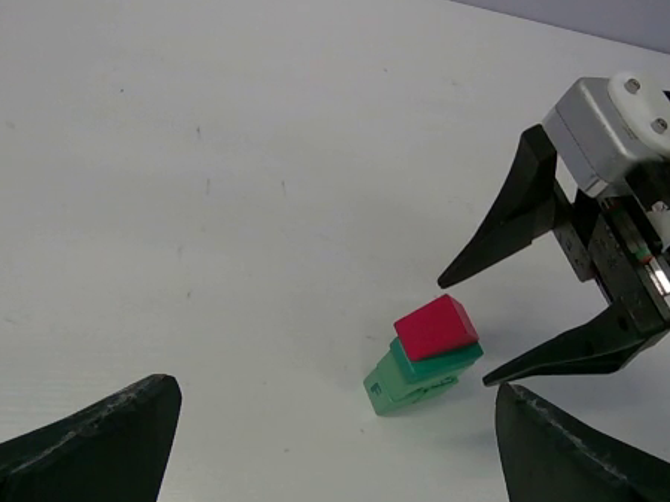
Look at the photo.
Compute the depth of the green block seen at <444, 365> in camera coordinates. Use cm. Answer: About 39.1 cm.
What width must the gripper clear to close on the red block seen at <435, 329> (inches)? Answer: That'd be about 1.3 in.
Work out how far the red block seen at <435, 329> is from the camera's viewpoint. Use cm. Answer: It's about 37.5 cm away.
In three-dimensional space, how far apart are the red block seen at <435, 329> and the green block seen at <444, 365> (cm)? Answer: My estimate is 3.0 cm.
